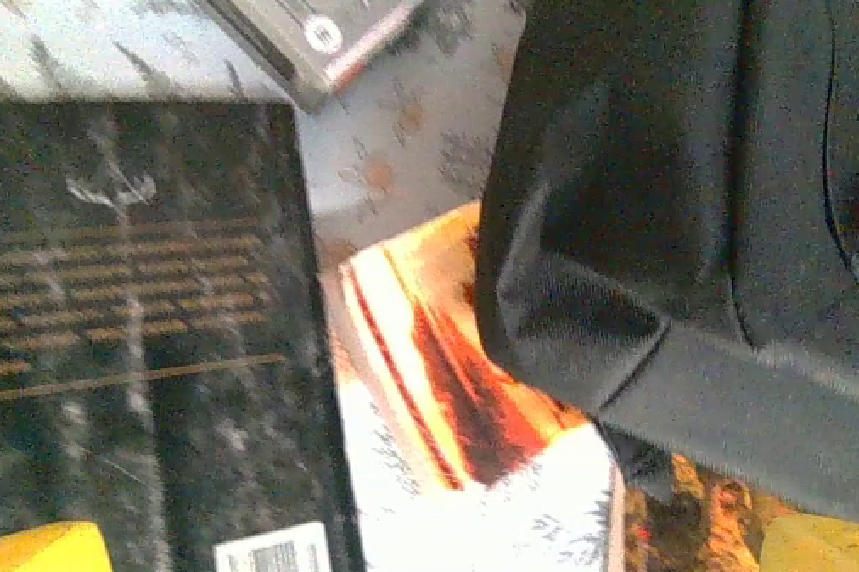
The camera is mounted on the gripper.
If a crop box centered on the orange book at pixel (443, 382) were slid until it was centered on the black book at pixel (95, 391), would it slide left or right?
left

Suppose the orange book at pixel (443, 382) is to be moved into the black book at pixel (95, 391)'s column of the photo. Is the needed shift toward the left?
yes

